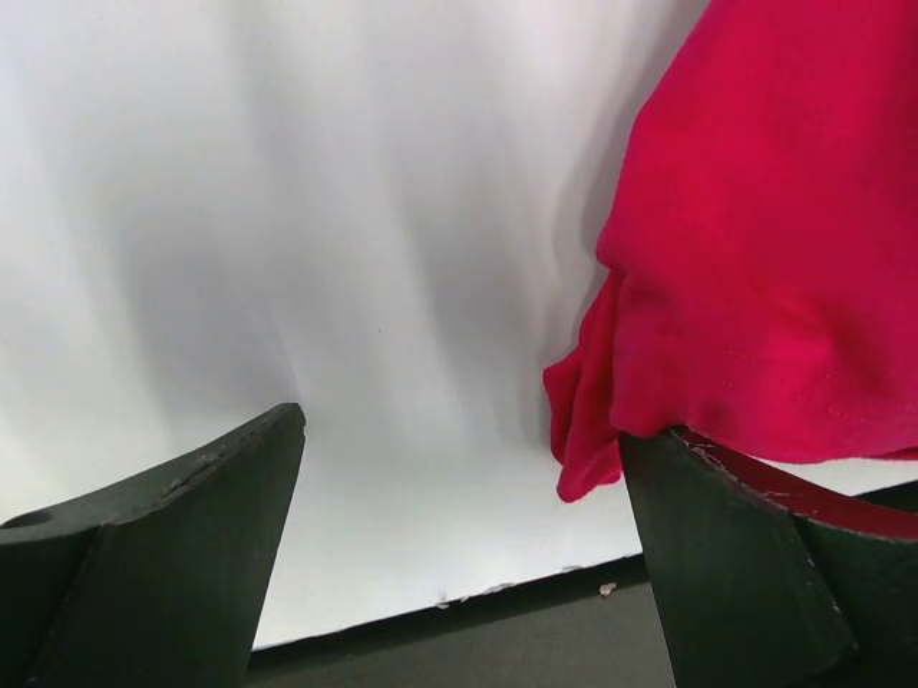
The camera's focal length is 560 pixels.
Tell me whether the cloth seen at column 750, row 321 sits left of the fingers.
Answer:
No
